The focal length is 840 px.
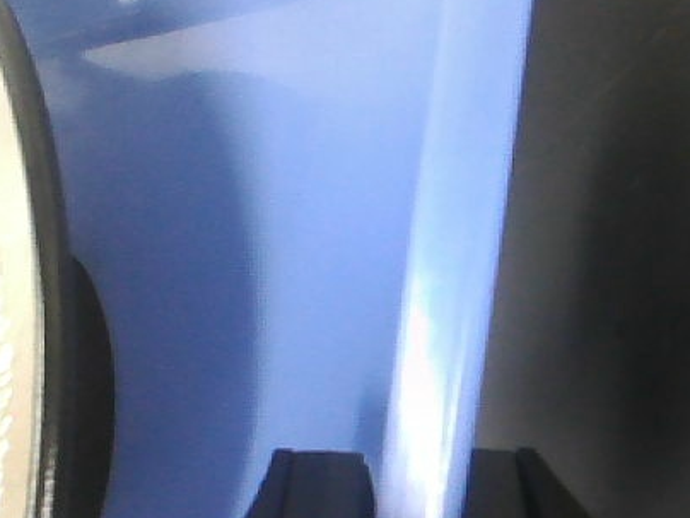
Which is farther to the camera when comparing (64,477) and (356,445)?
(356,445)

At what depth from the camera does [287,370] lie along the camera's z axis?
0.17 meters

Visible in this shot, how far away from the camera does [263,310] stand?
172 millimetres

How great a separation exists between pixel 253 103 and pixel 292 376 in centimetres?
5.6

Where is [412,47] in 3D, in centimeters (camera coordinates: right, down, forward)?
(1.2, -3.7, 14.8)

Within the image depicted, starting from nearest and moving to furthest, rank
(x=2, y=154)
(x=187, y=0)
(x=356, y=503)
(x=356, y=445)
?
(x=356, y=503) < (x=2, y=154) < (x=356, y=445) < (x=187, y=0)

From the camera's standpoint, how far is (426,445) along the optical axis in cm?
8.8

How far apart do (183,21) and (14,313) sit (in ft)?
0.23

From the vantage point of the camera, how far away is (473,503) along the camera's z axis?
0.295ft

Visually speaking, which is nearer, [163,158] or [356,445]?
[356,445]

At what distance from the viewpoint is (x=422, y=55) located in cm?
14.6

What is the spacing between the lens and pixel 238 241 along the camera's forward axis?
17.8 cm

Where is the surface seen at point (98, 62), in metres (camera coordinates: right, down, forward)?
(-0.058, -0.046, 0.205)

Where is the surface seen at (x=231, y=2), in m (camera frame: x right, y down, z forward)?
(-0.023, -0.052, 0.177)

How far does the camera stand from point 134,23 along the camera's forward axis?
19.5 centimetres

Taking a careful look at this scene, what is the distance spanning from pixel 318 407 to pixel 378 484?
0.231ft

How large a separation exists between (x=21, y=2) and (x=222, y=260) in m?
0.08

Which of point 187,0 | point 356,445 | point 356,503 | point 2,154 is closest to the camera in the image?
point 356,503

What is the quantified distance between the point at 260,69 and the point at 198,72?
0.061 ft

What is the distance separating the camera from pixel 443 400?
8.9cm

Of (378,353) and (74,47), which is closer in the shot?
(378,353)

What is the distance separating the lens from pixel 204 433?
0.592 feet

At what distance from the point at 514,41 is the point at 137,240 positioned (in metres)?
0.13
